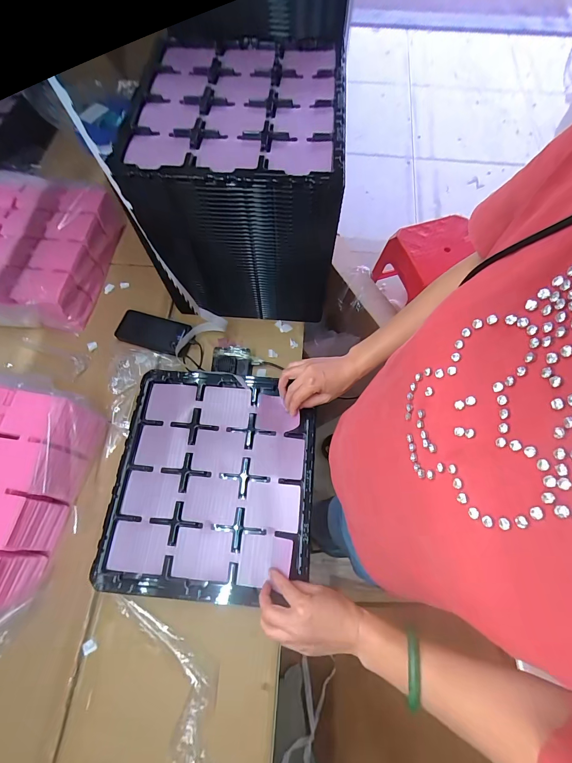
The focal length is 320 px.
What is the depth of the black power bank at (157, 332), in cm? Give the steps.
Opposite edges: (119, 323), (180, 339)
Physical size ≈ 13.8 cm
Apparent size = √((180 − 119)² + (339 − 323)²) = 63 px
Distance from the camera = focal length × physical size ÷ apparent size = 320 × 13.8 ÷ 63 = 70.1 cm
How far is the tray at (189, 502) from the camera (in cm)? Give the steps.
Opposite edges: (202, 371), (202, 602)
Physical size ≈ 39.6 cm
Apparent size = 602 − 371 = 231 px
Distance from the camera = focal length × physical size ÷ apparent size = 320 × 39.6 ÷ 231 = 54.9 cm
